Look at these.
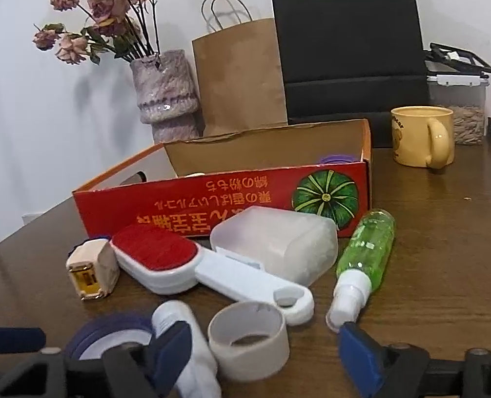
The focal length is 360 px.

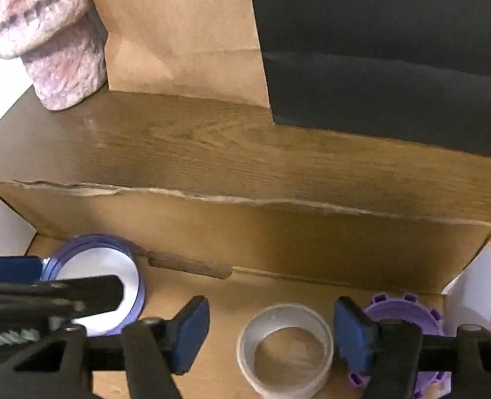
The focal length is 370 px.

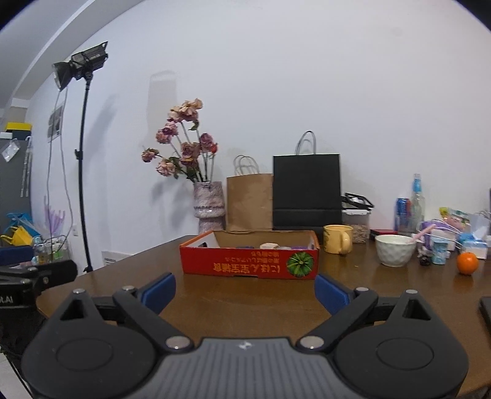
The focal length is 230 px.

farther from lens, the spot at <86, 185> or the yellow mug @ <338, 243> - the spot at <86, 185>
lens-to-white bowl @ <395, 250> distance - 47.7 centimeters
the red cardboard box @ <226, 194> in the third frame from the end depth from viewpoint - 33.6 centimeters
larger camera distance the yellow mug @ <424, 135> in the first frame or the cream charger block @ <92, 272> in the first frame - the yellow mug
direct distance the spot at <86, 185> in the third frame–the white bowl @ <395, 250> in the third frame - 177.9 centimeters
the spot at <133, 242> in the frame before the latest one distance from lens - 22.7 centimeters
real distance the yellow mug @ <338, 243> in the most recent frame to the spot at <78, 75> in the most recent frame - 142.1 centimeters
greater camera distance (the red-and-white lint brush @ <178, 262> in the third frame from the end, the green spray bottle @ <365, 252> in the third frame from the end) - the red-and-white lint brush
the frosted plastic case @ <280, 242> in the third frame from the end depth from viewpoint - 25.3 centimeters
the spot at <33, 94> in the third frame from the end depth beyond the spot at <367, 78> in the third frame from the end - 47.1 centimeters
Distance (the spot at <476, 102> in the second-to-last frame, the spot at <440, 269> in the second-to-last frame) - 12.7 centimeters
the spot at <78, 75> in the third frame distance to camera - 75.6 centimeters
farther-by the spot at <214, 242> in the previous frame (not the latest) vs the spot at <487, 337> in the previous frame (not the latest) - 12.3 centimeters
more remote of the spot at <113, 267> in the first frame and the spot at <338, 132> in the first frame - the spot at <338, 132> in the first frame
